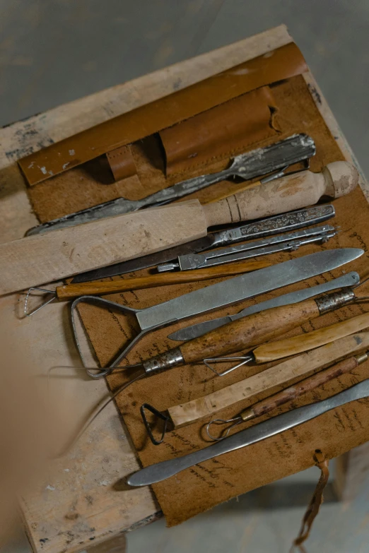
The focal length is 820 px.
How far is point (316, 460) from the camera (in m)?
0.635
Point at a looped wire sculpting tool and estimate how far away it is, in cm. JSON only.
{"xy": [213, 303], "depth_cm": 63.9}
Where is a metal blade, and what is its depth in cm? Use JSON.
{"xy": [218, 240], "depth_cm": 66.2}
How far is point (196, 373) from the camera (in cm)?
64.3
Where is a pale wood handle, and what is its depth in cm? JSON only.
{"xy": [157, 279], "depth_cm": 64.5}
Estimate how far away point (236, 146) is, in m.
0.705
